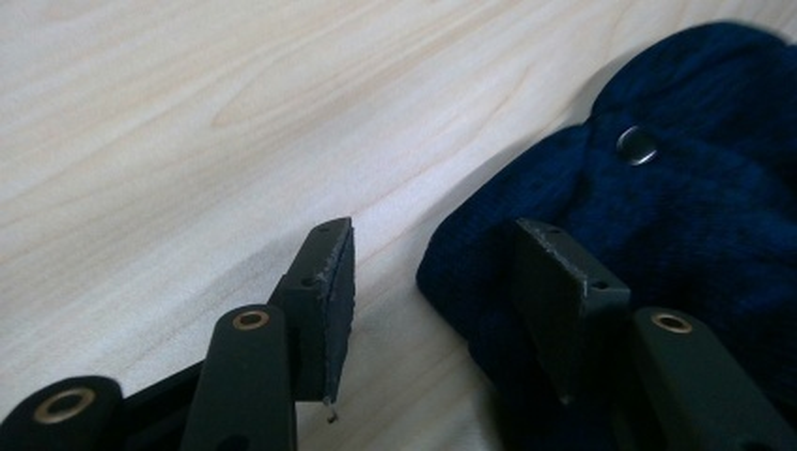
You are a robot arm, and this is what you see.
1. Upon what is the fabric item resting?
A pale wood-grain surface.
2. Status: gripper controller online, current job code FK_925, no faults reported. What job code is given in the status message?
The job code given is FK_925.
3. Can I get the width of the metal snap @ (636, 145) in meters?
About 0.012m.
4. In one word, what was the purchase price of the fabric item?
Unknown
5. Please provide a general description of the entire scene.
A dark blue fabric item with a shiny round fastener lies on a pale surface with a wood-grain pattern. The two black jaws of a gripper extend into view from the bottom, with one jaw over the bare surface and the other at the fabric.
